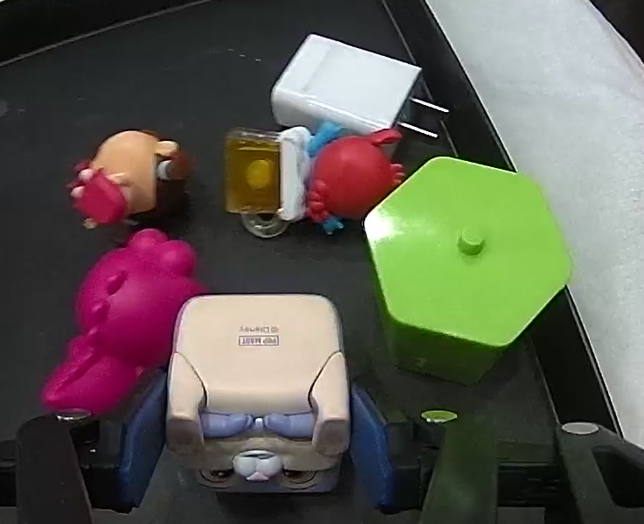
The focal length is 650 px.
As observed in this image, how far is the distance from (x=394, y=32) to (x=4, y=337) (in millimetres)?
189

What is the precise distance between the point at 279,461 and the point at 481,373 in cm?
7.5

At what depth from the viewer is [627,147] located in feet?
0.704

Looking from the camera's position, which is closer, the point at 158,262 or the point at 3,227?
the point at 158,262

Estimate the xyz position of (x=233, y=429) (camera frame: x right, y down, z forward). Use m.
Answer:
(-0.016, 0.031, 0.119)

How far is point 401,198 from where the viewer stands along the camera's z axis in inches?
6.61

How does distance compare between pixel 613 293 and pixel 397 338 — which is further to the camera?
pixel 613 293

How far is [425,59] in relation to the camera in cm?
23.4

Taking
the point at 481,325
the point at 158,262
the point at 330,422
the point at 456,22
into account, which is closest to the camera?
the point at 330,422

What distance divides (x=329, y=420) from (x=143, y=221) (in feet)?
0.418

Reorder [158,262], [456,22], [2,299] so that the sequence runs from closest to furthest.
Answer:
[158,262]
[2,299]
[456,22]

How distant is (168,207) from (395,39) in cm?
11.4

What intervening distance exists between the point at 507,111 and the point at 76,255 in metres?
0.161

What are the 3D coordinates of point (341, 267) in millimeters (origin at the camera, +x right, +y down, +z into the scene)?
(6, 2, 208)

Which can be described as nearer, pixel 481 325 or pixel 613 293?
pixel 481 325

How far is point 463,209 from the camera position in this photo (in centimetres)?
16.5

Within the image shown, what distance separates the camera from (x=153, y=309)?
173mm

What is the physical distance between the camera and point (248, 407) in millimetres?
119

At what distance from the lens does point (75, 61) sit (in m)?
0.262

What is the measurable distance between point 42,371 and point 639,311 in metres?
0.191

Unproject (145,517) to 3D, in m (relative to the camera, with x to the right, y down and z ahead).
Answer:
(-0.050, 0.075, 0.176)

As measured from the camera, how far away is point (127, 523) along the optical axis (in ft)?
0.574

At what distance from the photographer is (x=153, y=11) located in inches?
10.59
